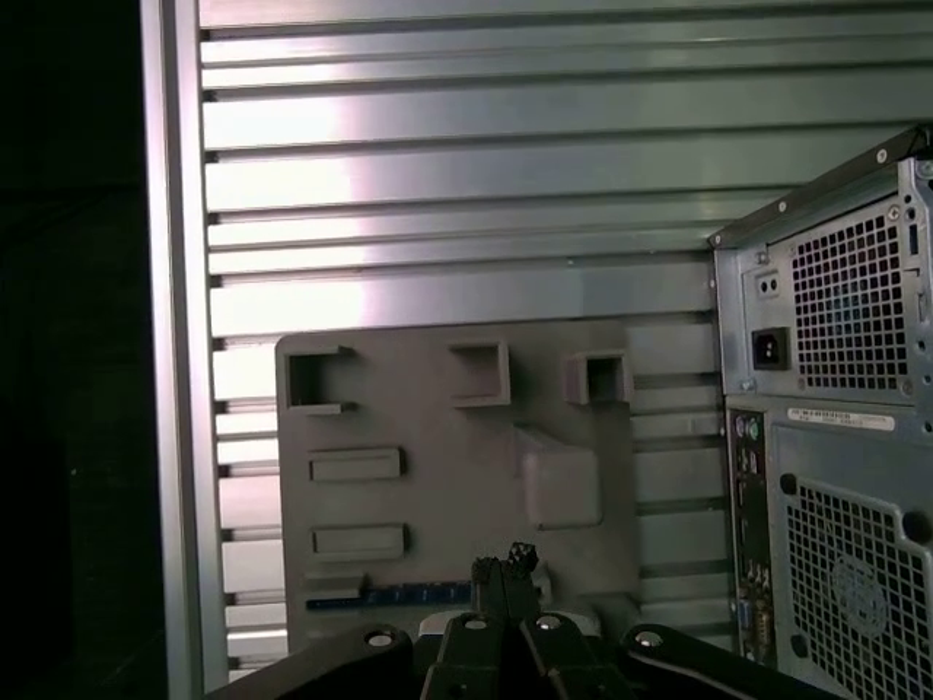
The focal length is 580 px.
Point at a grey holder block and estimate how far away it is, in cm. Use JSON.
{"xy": [559, 473], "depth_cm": 21.8}
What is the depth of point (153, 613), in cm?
116.6
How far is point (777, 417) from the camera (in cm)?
29.8
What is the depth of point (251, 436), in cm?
36.1
